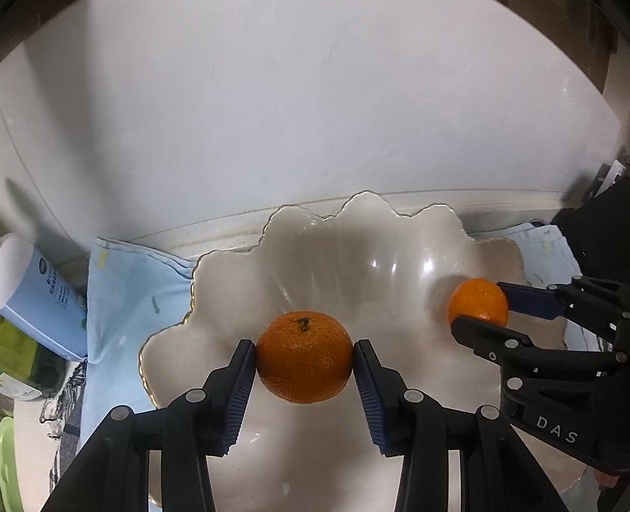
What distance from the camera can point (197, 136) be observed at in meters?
0.136

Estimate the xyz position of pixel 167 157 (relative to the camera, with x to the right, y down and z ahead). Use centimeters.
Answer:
(-9.0, -6.3, 13.9)

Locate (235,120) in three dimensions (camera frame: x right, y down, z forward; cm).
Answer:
(-4.5, -8.0, 13.6)

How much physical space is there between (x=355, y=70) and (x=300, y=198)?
10.2 cm

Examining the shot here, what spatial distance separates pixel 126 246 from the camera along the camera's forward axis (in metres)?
0.163

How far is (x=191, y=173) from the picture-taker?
0.504ft

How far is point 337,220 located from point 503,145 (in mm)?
184

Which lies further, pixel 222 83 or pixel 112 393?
pixel 112 393

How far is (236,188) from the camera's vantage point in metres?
0.174

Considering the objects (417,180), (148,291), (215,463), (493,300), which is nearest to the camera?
(215,463)

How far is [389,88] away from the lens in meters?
0.140

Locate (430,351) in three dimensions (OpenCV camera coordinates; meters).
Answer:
(0.088, 0.070, 0.176)

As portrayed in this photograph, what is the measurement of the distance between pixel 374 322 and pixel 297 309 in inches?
2.32

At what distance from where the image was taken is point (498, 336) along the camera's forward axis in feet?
0.356

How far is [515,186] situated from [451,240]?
0.159 metres

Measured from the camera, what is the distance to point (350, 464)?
0.129 m

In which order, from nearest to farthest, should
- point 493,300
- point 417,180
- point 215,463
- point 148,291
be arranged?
point 215,463 < point 493,300 < point 148,291 < point 417,180

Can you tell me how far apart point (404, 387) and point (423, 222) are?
0.467 ft

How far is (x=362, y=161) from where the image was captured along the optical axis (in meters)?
0.183

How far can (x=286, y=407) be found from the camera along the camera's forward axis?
5.97 inches

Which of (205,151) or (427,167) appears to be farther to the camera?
(427,167)

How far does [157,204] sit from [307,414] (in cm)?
17.6

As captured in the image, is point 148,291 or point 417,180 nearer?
point 148,291
